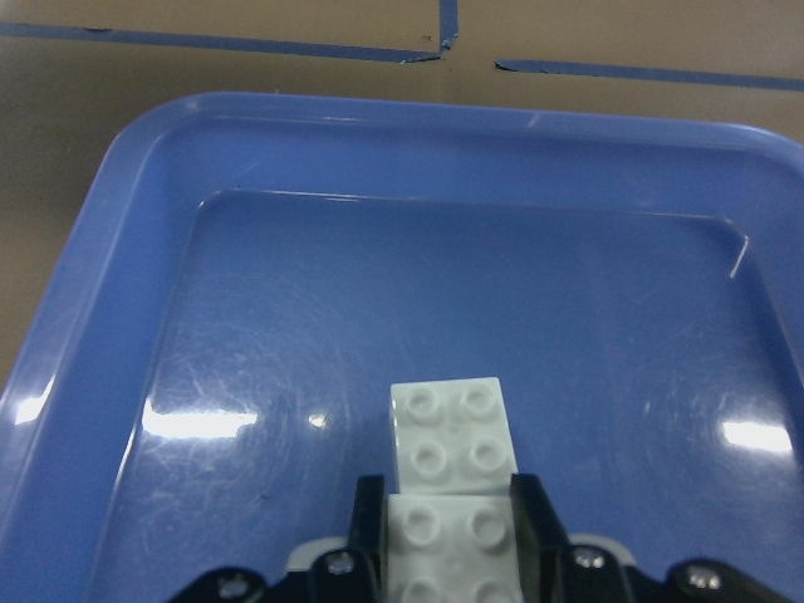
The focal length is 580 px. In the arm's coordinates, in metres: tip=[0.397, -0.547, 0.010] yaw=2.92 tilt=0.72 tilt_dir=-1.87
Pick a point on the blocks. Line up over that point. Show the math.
Blocks: at (451, 434)
Where the gripper would land: (449, 515)
Offset right in the image ≈ 0.000 m
Offset up in the image ≈ 0.017 m
Image right, in the arm's axes = (cos(yaw), sin(yaw)) = (cos(2.92), sin(2.92)) = (-0.976, 0.220)
Image up, in the arm's axes = (-sin(yaw), cos(yaw)) = (-0.220, -0.976)
Move = offset right × image right + offset up × image up = 0.000 × (-0.976, 0.220) + 0.017 × (-0.220, -0.976) = (-0.004, -0.017) m
Goal = tip + move = (0.397, -0.547) + (-0.004, -0.017) = (0.393, -0.564) m
Length of the move = √((-0.004)² + (-0.017)²) = 0.017 m
Already lined up (within 0.02 m)? 0.017 < 0.02, so yes
